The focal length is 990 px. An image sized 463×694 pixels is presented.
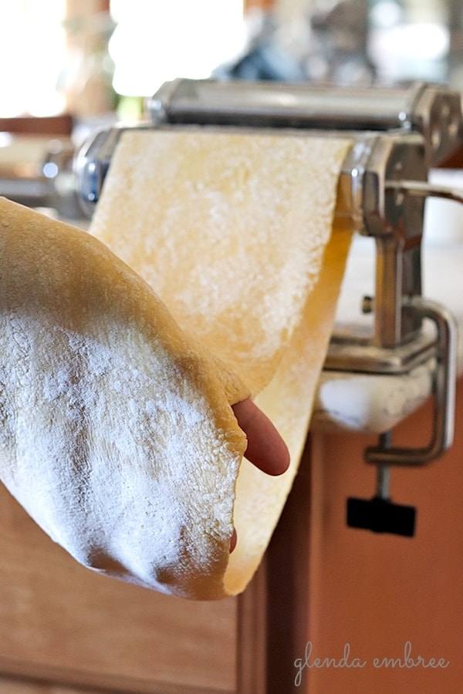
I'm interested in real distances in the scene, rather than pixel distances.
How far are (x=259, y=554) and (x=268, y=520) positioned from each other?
0.02 meters

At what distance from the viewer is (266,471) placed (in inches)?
17.4

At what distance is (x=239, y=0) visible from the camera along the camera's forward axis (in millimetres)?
3996

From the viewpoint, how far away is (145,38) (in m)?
4.18

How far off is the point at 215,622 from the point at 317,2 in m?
2.10

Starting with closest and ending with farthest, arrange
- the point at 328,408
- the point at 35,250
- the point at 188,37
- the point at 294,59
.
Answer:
the point at 35,250
the point at 328,408
the point at 294,59
the point at 188,37

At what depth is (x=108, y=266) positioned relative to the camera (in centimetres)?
39

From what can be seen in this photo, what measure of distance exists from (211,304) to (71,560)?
20 centimetres

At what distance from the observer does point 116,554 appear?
459mm

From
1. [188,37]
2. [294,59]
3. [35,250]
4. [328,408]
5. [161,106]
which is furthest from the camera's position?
[188,37]

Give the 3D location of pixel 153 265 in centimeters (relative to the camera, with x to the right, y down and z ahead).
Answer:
(-4, -5, 57)

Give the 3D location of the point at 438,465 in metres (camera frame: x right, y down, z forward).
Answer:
(0.15, 0.08, 0.71)

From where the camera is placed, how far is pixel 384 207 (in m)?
0.55

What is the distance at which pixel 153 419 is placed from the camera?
15.7 inches

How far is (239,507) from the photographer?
1.71 ft

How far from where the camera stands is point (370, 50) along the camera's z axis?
6.93ft

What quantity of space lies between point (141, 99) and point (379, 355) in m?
1.62

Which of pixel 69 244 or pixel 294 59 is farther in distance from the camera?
pixel 294 59

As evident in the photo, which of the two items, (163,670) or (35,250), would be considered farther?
(163,670)

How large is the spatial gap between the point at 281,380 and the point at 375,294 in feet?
0.28

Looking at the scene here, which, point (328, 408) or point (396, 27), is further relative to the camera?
point (396, 27)

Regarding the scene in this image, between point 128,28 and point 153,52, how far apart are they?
0.50 feet

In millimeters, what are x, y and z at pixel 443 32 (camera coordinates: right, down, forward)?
(433, -642, 2027)
